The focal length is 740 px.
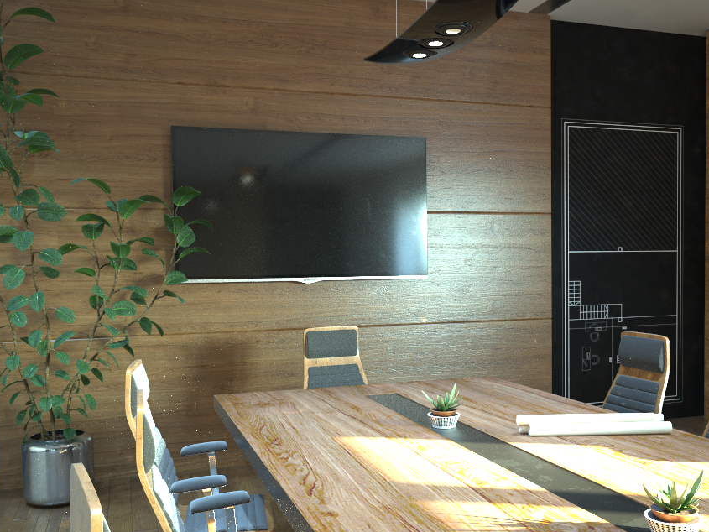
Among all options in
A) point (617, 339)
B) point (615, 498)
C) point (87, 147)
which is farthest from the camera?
point (617, 339)

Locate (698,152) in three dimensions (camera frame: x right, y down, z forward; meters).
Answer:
(3.36, -1.11, 7.19)

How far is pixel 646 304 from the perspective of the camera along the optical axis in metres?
7.01

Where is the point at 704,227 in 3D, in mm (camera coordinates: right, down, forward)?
(3441, -376, 7212)

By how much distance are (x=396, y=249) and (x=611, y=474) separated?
12.2 ft

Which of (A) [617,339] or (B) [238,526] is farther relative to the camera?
(A) [617,339]

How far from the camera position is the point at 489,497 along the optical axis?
228 cm

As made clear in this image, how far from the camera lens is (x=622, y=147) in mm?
6931

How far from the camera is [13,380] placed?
5305 millimetres

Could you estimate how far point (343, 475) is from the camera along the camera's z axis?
8.43ft

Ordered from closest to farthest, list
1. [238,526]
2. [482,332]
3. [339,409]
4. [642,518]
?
[642,518], [238,526], [339,409], [482,332]

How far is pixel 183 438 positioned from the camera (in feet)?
18.5

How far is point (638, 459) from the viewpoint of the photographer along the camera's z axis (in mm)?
2685

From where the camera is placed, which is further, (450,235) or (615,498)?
(450,235)

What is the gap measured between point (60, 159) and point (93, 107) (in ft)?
1.45

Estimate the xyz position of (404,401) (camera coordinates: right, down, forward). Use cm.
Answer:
(27, 73, 399)

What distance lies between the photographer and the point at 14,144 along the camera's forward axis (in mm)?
5324

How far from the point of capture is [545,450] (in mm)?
2852

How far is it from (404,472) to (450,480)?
18 cm

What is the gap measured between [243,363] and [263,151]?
5.38 ft

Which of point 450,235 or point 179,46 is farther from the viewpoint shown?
point 450,235

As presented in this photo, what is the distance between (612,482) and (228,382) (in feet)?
12.5

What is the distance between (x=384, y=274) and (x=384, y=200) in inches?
23.8
